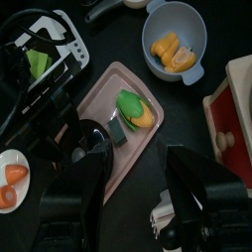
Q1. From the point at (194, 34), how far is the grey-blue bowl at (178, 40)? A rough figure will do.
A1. ~3 cm

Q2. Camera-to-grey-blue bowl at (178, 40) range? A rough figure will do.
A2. ~33 cm

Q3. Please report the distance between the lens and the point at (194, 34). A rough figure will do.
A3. ~32 cm

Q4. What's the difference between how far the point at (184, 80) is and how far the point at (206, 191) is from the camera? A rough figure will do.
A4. ~21 cm

